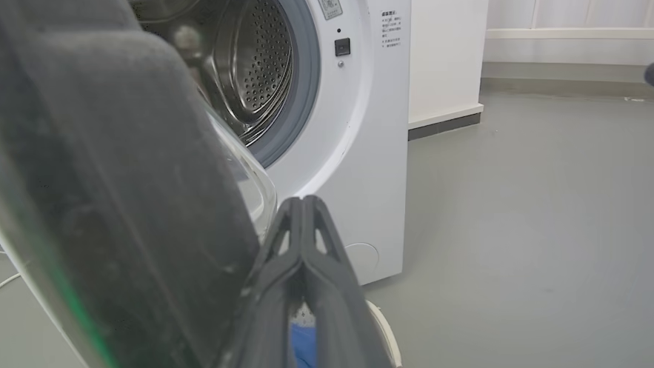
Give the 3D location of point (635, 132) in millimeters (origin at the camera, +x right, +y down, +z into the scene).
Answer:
(1022, -173, 1230)

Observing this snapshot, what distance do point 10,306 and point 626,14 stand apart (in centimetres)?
230.3

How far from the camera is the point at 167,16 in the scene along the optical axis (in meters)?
0.731

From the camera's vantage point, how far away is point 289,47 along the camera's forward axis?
50.1 centimetres

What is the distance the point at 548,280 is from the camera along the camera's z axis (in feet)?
2.424

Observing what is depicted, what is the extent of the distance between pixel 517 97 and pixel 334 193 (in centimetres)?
134.9

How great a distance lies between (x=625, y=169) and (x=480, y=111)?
48.7 centimetres

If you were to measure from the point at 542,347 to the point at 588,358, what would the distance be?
2.61 inches

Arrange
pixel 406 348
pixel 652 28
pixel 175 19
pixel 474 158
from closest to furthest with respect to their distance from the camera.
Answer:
pixel 406 348, pixel 175 19, pixel 474 158, pixel 652 28

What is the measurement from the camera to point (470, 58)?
4.180ft

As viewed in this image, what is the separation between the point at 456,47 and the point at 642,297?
877mm

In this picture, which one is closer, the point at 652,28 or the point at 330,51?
the point at 330,51

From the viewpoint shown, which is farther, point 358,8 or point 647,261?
point 647,261

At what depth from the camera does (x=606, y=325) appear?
64.0 centimetres

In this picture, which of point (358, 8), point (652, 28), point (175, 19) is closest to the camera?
point (358, 8)

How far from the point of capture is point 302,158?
0.563 metres

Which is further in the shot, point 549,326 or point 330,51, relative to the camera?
point 549,326

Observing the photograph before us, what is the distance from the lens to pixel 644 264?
2.445 feet

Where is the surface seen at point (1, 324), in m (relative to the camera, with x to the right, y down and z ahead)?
(-0.728, 0.315, 0.752)

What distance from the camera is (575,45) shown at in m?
1.658

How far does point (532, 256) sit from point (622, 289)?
0.162 meters

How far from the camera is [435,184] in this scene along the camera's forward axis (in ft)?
3.531

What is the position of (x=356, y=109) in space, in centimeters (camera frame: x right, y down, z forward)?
(4.3, -11.1, 54.9)
